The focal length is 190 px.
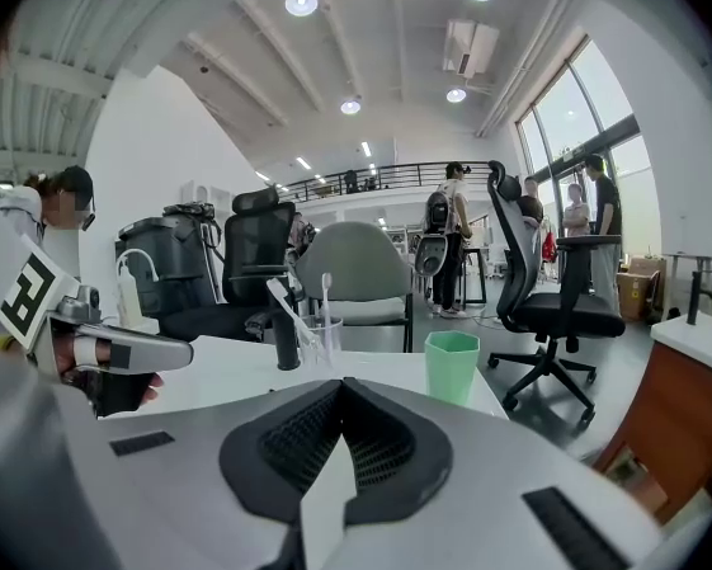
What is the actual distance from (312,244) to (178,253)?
92.9 cm

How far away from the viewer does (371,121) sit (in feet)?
14.751

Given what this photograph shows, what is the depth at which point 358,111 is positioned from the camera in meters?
4.323

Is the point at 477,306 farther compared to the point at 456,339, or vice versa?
the point at 477,306

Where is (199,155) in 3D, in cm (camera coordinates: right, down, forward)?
(-221.6, -187.2, 192.9)

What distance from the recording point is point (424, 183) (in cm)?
496.1

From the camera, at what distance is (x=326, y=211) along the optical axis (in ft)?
18.326

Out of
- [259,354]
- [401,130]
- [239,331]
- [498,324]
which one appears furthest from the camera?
[401,130]

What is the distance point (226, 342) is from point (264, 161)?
6670mm

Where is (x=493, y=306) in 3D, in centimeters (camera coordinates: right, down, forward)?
(179.4, 28.3, 222.6)

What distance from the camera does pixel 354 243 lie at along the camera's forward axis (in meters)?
0.640

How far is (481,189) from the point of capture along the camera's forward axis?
4434 mm

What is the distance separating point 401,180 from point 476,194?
2141mm

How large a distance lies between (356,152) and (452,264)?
4.994m

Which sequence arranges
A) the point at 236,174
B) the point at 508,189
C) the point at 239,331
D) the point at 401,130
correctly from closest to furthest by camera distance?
the point at 239,331, the point at 508,189, the point at 236,174, the point at 401,130

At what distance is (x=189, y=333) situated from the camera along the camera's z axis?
0.549 m

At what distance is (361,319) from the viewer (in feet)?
2.851

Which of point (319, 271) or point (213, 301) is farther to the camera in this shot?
point (213, 301)

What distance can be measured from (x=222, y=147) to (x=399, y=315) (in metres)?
3.671

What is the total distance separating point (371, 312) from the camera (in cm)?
88.6

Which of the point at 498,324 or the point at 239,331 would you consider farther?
the point at 498,324

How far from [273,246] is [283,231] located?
101 mm

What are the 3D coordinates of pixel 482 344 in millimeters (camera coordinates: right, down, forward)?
(1019, 476, 1359)
